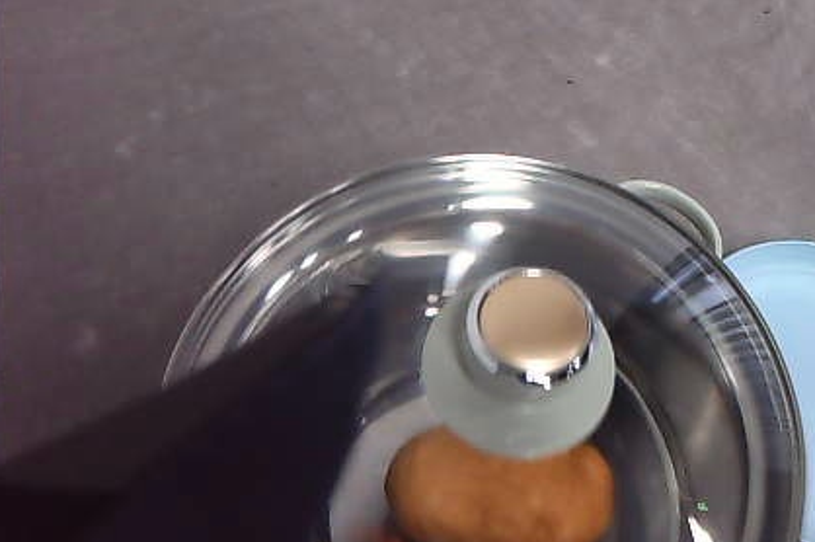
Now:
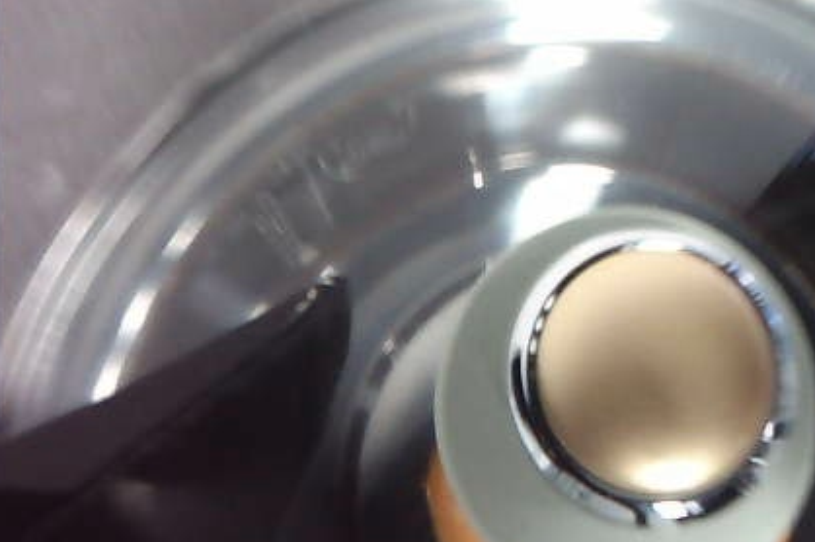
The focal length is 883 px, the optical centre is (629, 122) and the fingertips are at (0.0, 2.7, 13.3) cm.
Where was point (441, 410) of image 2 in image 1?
[425, 356]
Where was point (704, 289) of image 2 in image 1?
[556, 291]
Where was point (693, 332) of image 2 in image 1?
[550, 307]
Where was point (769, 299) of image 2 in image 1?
[586, 299]
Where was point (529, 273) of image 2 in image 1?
[471, 290]
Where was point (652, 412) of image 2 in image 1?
[531, 338]
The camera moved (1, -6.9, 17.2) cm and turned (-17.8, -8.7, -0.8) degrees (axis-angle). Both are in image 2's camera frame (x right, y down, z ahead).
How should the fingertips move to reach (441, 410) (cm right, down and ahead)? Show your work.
In image 1: (425, 356)
Lens distortion: small
With the camera's turn undone = (425, 356) rotated by (17.8, 8.7, 0.8) degrees = (566, 72)
Parallax in y = 72 - 410 = -338 px
Pixels from centre = 72 - 122 = -50 px
Depth = (focal length * move down - pixels from centre * move ahead) / parallax = (883 * (-6.9) - (-50) * 17.2) / (-338) = (-6092.7 - (-860)) / (-338) = -5232.7 / (-338) = 15.5 cm
Right of the camera = (x - centre x) * depth / focal length = (441 - 629) * 15.5 / 883 = -3.3 cm
Down from the camera = (y - centre y) * depth / focal length = (410 - 122) * 15.5 / 883 = 5.1 cm
From the fingertips = (right, down, depth) - fingertips = (-3.3, 5.1, 15.5) - (0.0, 2.7, 13.3) = (-3.3, 2.4, 2.2) cm
Is that point where the fingertips would close? no
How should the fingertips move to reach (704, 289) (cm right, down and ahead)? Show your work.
In image 1: (556, 291)
Lens distortion: small
With the camera's turn undone = (556, 291) rotated by (17.8, 8.7, 0.8) degrees = (691, 13)
Parallax in y = 13 - 289 = -276 px
Pixels from centre = 13 - 122 = -109 px
Depth = (focal length * move down - pixels from centre * move ahead) / parallax = (883 * (-6.9) - (-109) * 17.2) / (-276) = (-6092.7 - (-1874.8)) / (-276) = -4217.9 / (-276) = 15.3 cm
Right of the camera = (x - centre x) * depth / focal length = (704 - 629) * 15.3 / 883 = 1.3 cm
Down from the camera = (y - centre y) * depth / focal length = (289 - 122) * 15.3 / 883 = 2.9 cm
From the fingertips = (right, down, depth) - fingertips = (1.3, 2.9, 15.3) - (0.0, 2.7, 13.3) = (1.3, 0.2, 2.0) cm
Is that point where the fingertips would close? no
